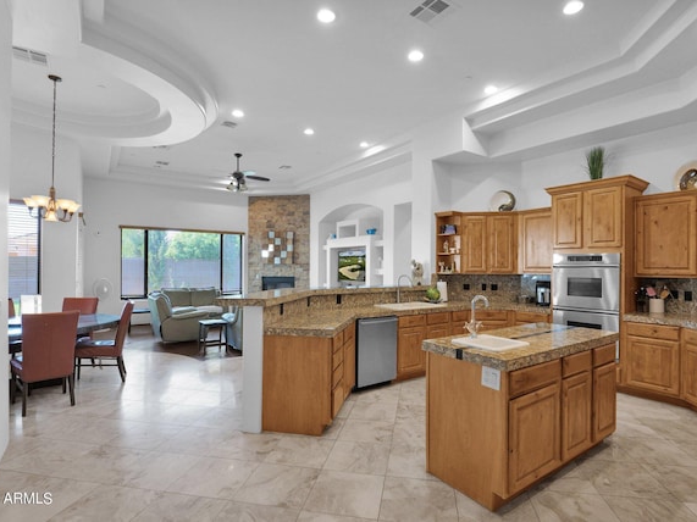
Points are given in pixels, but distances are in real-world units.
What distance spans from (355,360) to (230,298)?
166cm

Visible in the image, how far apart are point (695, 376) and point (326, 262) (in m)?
7.24

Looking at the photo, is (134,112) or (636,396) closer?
(636,396)

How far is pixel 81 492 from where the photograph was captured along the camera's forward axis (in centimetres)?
246

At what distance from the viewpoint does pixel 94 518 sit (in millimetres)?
2199

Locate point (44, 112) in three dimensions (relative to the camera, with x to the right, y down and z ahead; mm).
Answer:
(-4220, -2061, 5475)

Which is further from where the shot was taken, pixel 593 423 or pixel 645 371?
pixel 645 371

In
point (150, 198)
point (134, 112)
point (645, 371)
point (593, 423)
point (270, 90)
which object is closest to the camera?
point (593, 423)

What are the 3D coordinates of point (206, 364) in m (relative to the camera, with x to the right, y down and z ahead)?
(-2.05, 1.50, 5.68)

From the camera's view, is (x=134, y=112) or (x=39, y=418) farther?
(x=134, y=112)

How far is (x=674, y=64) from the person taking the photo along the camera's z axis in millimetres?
3735

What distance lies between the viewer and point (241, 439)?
3.20m

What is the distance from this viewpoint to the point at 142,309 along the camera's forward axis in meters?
9.24

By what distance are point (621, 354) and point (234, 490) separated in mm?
4220

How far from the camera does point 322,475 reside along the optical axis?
2.65m

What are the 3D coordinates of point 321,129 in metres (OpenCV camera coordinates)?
(-0.43, -2.12, 6.29)

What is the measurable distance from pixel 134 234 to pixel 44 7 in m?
7.16

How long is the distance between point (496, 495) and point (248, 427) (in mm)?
2031

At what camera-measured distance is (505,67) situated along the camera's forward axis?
13.9ft

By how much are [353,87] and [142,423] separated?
4.25 metres

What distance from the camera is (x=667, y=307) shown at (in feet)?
14.7

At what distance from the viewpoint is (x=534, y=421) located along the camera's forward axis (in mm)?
2340

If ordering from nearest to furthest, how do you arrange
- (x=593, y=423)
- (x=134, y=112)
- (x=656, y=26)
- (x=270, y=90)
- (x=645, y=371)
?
(x=593, y=423) < (x=656, y=26) < (x=645, y=371) < (x=270, y=90) < (x=134, y=112)
